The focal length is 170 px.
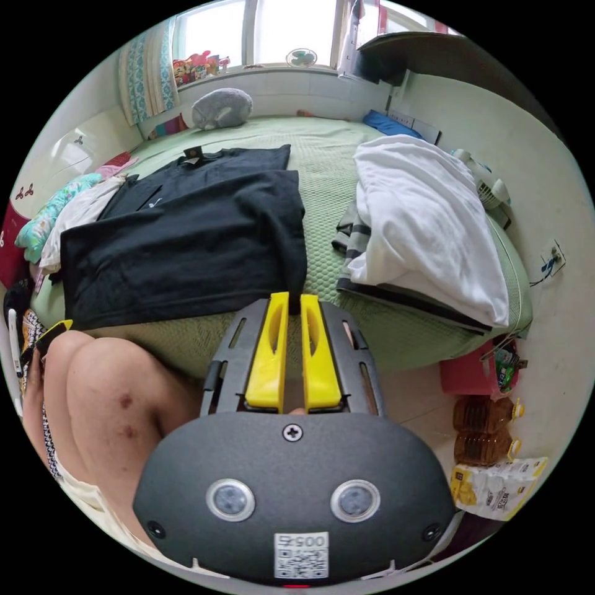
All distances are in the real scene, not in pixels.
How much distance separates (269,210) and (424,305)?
22.6cm

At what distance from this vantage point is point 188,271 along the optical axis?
184mm

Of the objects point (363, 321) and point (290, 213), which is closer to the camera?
point (363, 321)

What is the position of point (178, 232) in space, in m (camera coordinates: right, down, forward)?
(-0.186, -0.106, 0.216)

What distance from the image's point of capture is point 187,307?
17.2 centimetres

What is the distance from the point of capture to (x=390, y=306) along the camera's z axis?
18.4 centimetres

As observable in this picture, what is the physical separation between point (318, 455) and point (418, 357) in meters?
0.234

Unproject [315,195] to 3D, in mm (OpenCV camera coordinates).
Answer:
(25, -171, 251)

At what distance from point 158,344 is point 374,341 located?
0.279 m

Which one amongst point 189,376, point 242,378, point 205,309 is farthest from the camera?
point 189,376

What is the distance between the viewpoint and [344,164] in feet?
1.026

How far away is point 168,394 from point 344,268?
0.866 ft

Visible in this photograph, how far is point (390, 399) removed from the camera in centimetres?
54.2

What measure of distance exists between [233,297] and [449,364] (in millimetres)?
854

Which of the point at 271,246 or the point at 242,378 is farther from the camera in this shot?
the point at 271,246

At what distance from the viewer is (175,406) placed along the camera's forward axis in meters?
0.164

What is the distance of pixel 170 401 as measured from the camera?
0.160 meters

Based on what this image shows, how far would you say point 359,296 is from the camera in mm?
184

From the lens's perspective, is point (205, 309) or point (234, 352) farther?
point (205, 309)

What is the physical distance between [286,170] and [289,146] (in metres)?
0.147

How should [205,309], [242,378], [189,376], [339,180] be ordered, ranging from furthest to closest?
[339,180] → [189,376] → [205,309] → [242,378]

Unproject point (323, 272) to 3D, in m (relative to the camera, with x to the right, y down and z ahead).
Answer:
(0.026, -0.031, 0.188)

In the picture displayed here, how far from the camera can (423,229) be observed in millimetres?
133
